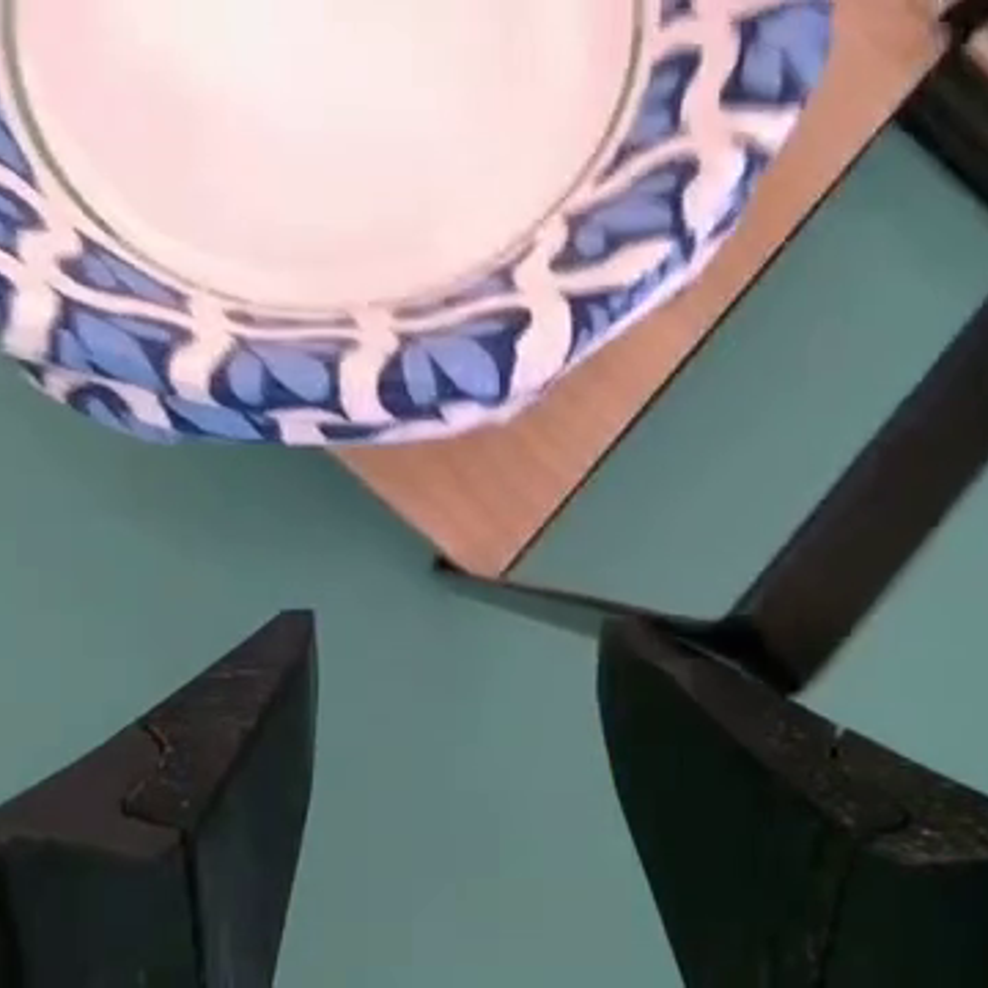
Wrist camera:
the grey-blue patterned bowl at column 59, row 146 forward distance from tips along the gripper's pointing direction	9 cm
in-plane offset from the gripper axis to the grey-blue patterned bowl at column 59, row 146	left by 7 cm; up by 6 cm
